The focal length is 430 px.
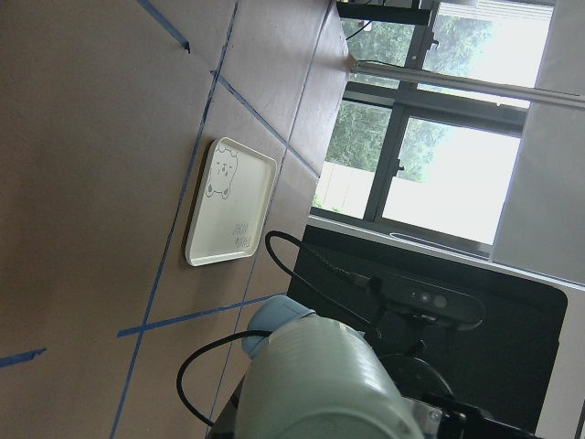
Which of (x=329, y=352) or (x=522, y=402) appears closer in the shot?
(x=329, y=352)

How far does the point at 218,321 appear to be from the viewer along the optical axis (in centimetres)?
89.1

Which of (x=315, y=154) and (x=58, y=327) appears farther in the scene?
(x=315, y=154)

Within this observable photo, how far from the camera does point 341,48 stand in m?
1.258

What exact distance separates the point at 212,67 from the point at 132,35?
177mm

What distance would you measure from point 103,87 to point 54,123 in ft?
0.231

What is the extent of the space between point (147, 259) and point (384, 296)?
361mm

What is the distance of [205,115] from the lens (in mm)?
641

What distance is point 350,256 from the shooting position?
2.045 meters

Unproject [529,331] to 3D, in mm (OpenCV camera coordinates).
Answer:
(1004, 465, 1800)

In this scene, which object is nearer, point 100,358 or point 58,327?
point 58,327

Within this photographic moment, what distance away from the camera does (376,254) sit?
6.615ft

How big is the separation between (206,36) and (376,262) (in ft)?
5.165

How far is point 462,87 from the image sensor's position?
127.9 cm

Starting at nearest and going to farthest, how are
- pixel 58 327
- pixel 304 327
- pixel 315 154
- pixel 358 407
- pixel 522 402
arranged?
pixel 358 407 < pixel 304 327 < pixel 58 327 < pixel 315 154 < pixel 522 402

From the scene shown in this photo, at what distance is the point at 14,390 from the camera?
1.406 feet

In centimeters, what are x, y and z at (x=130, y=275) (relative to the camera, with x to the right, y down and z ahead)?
(-21.6, 7.1, 56.5)

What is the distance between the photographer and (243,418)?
8.12 inches

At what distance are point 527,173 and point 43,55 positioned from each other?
2317mm

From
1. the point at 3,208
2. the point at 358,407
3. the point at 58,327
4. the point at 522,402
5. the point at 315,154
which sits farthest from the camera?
the point at 522,402

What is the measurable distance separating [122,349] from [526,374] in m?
1.756

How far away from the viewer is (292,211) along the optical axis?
1211 mm

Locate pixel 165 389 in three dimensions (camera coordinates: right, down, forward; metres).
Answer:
(-0.222, 0.292, 0.743)
